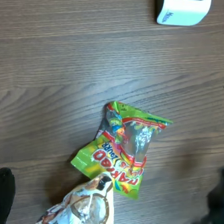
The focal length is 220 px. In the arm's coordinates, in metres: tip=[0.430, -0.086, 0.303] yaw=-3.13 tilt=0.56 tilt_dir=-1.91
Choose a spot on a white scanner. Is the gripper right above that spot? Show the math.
White scanner: at (182, 2)
Spot straight below the gripper: (89, 132)
Gap right in the image: about 0.150 m
Gap up in the image: about 0.228 m
Image right, in the arm's axes = (cos(yaw), sin(yaw)) = (cos(-3.13), sin(-3.13)) = (-1.000, -0.012)
Image up, in the arm's axes = (-sin(yaw), cos(yaw)) = (0.012, -1.000)
Move = gap right * image right + gap up * image up = 0.150 * (-1.000, -0.012) + 0.228 * (0.012, -1.000) = (-0.147, -0.230) m
New position = tip + move = (0.430, -0.086) + (-0.147, -0.230) = (0.283, -0.316) m
Distance to move = sqrt((-0.147)^2 + (-0.230)^2) = 0.273 m
Lined up (within 0.02 m)? 0.273 >= 0.02, so no
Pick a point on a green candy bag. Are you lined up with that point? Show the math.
Green candy bag: at (127, 146)
Spot straight below the gripper: (89, 132)
Gap right in the image: about 0.061 m
Gap up in the image: about -0.019 m
Image right, in the arm's axes = (cos(yaw), sin(yaw)) = (cos(-3.13), sin(-3.13)) = (-1.000, -0.012)
Image up, in the arm's axes = (-sin(yaw), cos(yaw)) = (0.012, -1.000)
Move = gap right * image right + gap up * image up = 0.061 * (-1.000, -0.012) + (-0.019) * (0.012, -1.000) = (-0.061, 0.018) m
New position = tip + move = (0.430, -0.086) + (-0.061, 0.018) = (0.369, -0.068) m
Distance to move = sqrt((-0.061)^2 + 0.018^2) = 0.064 m
Lined up (within 0.02 m)? 0.064 >= 0.02, so no
